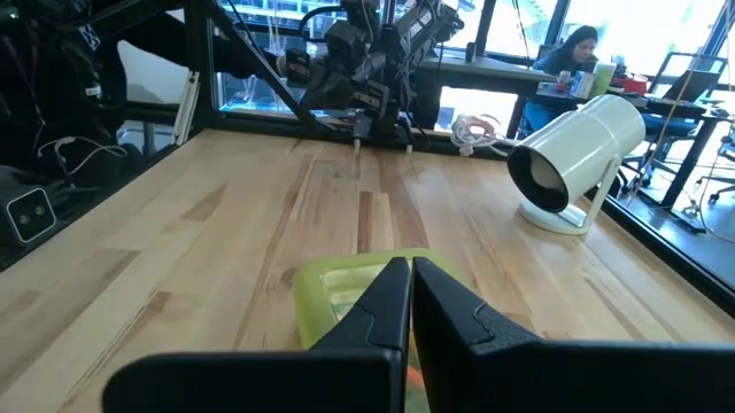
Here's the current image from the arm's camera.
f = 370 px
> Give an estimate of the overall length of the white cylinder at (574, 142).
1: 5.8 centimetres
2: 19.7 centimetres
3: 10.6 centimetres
2
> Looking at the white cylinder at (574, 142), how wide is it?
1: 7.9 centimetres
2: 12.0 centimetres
2
